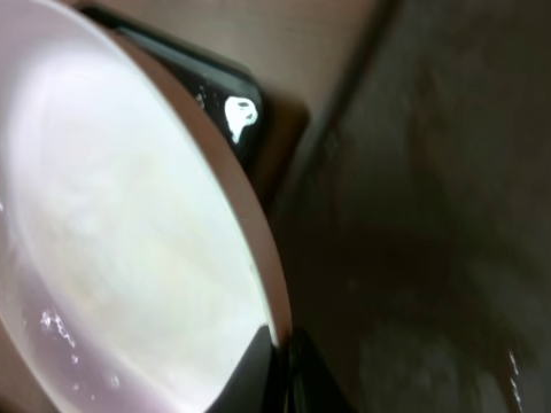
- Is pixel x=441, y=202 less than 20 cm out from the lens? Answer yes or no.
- no
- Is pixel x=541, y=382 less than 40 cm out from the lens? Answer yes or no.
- yes
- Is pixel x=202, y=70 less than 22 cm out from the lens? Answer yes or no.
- no
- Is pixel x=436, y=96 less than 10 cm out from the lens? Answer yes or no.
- no
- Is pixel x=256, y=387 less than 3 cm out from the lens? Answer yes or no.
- no
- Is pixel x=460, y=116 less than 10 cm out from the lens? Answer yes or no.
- no
